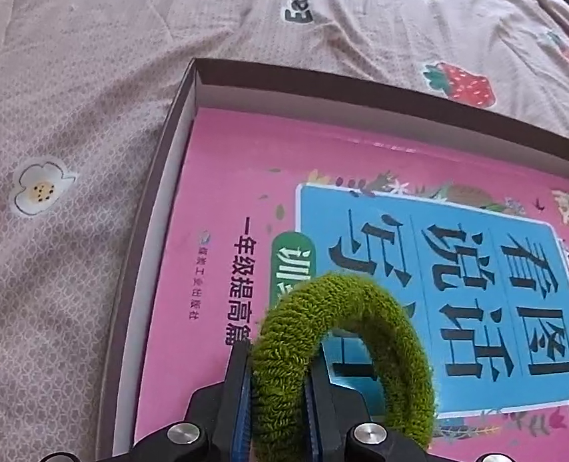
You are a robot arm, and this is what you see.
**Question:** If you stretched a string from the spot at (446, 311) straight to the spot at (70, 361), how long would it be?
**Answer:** 0.163 m

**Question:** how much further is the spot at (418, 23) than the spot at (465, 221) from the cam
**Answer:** 0.132 m

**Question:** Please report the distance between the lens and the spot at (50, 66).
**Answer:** 0.222 m

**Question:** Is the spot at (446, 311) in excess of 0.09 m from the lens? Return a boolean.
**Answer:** True

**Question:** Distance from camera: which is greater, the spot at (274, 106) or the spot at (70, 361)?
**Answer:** The spot at (274, 106)

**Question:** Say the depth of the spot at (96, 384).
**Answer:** 0.135 m

